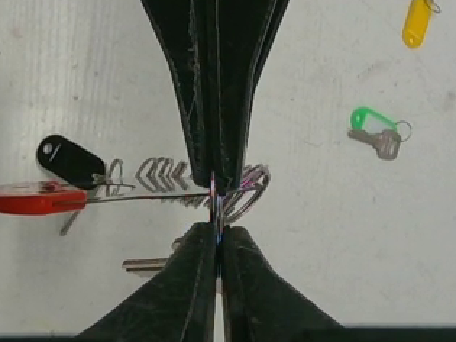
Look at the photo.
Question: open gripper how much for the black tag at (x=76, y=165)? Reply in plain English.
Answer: About 0.9 inches, judging by the image.

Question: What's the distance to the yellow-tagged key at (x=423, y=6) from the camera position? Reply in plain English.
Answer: 19.7 inches or so.

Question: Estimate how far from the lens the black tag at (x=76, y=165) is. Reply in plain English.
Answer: 14.0 inches from the camera.

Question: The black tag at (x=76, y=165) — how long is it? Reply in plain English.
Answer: That's around 1.7 inches.

